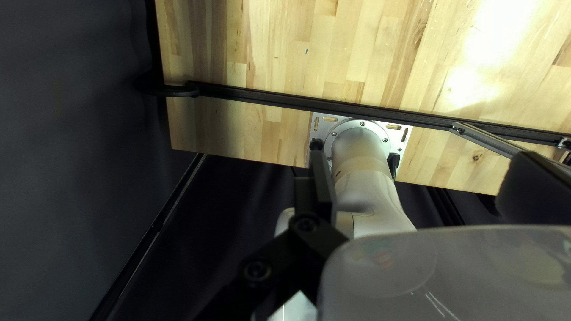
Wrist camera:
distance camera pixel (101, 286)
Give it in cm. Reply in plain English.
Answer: Along the camera's viewing axis, pixel (101, 286) is 61.5 centimetres out.
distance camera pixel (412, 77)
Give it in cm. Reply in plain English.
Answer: Along the camera's viewing axis, pixel (412, 77) is 54.0 centimetres out.
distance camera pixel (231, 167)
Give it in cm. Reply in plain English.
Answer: Along the camera's viewing axis, pixel (231, 167) is 96.9 centimetres out.
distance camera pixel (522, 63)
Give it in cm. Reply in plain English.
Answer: Along the camera's viewing axis, pixel (522, 63) is 51.0 centimetres out.
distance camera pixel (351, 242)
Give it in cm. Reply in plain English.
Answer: Along the camera's viewing axis, pixel (351, 242) is 7.9 centimetres out.
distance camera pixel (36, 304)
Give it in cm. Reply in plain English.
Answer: Along the camera's viewing axis, pixel (36, 304) is 46.9 centimetres out.
